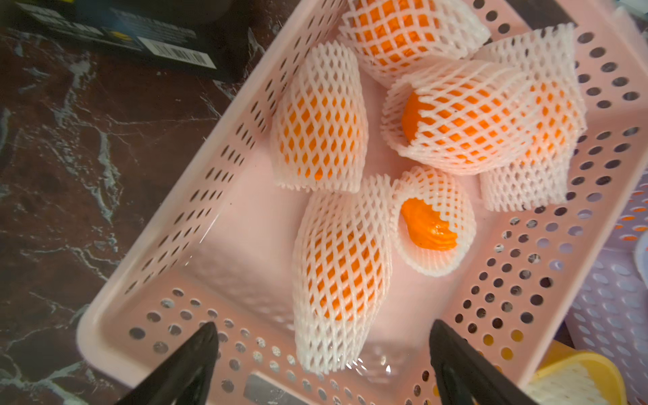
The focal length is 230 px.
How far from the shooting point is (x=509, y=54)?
18.1 cm

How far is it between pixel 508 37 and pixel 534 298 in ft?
0.634

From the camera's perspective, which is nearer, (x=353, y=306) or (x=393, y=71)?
(x=353, y=306)

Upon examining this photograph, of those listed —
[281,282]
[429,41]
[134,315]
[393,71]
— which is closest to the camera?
[134,315]

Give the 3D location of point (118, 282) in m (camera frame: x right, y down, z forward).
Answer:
(-0.102, 0.038, 0.113)

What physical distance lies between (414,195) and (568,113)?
13.3 centimetres

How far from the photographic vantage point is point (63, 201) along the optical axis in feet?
0.586

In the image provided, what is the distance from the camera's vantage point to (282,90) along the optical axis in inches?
6.39

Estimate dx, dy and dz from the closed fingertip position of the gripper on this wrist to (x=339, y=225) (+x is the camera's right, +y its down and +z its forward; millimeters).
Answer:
(12, -34, 69)

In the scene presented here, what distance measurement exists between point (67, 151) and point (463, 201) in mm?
307

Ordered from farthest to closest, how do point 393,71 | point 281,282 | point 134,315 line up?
point 281,282 > point 393,71 > point 134,315

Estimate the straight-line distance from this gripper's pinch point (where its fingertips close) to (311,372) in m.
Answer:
0.127

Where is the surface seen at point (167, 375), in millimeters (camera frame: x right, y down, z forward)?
(-46, 48, 66)

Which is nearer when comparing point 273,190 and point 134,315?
point 134,315

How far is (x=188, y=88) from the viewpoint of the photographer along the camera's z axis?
0.189 metres

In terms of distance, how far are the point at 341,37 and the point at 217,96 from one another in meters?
0.112

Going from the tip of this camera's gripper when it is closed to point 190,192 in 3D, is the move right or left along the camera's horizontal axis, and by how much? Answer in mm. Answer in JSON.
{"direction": "left", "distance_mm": 71}

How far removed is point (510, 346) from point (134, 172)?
12.64 inches

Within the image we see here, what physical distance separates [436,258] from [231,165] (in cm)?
15.6

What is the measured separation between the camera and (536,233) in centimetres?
19.7

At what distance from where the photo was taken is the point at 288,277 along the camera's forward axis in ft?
0.681

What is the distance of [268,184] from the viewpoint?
19.9 centimetres

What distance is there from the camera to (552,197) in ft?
0.621

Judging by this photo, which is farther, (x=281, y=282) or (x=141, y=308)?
(x=281, y=282)

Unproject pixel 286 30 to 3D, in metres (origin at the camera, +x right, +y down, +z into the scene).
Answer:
(-0.019, -0.085, 0.120)

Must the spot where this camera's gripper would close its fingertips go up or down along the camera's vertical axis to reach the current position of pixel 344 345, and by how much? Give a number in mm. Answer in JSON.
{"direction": "down", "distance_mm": 40}

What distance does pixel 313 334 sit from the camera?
14.9 cm
